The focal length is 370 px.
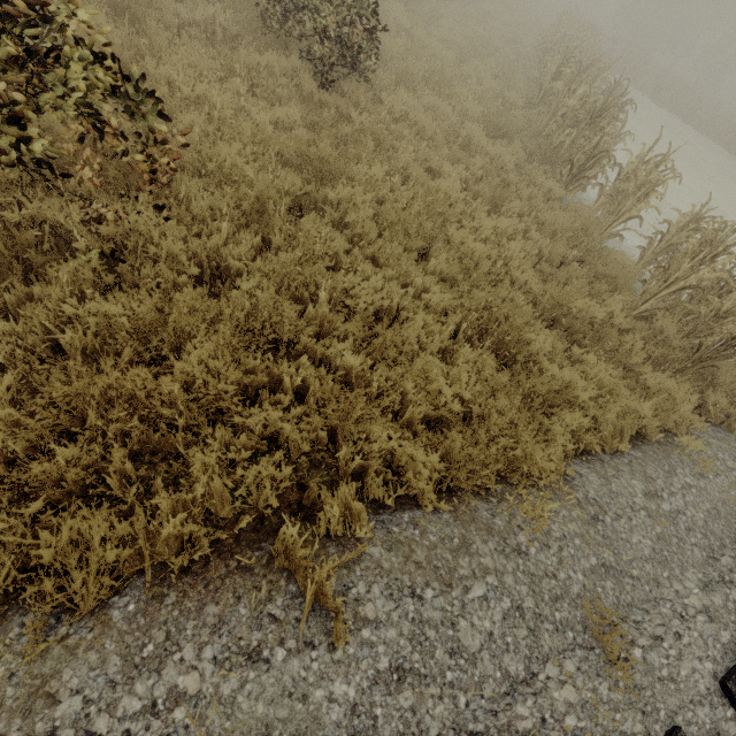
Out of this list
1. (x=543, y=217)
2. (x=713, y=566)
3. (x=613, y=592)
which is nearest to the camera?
(x=613, y=592)

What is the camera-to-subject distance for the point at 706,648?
2826mm

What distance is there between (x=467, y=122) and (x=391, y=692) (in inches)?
380

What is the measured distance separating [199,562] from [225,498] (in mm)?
441

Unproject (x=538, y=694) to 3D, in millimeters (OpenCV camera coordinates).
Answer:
(1075, 2052, 2316)

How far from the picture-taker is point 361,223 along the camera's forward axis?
479cm

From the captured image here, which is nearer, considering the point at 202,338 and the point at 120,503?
the point at 120,503

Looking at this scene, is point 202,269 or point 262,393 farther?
point 202,269

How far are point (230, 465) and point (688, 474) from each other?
4.89 metres

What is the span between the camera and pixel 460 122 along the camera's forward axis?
805cm

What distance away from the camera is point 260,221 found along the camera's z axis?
14.3 ft

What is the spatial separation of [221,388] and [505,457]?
2.62 metres

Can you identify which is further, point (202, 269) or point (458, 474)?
point (202, 269)

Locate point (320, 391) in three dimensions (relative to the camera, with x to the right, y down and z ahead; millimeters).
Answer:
(-402, 199, 3104)

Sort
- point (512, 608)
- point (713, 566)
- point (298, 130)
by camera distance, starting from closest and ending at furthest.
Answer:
1. point (512, 608)
2. point (713, 566)
3. point (298, 130)

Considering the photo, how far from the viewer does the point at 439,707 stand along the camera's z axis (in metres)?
2.13

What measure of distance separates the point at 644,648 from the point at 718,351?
459 cm

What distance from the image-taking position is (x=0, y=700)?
1628mm

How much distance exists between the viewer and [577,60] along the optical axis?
11.0m

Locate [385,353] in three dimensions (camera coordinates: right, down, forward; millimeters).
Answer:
(182, -147, 3762)

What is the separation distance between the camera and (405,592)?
7.95 ft

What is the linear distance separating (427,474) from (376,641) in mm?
1176

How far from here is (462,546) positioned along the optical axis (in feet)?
9.05
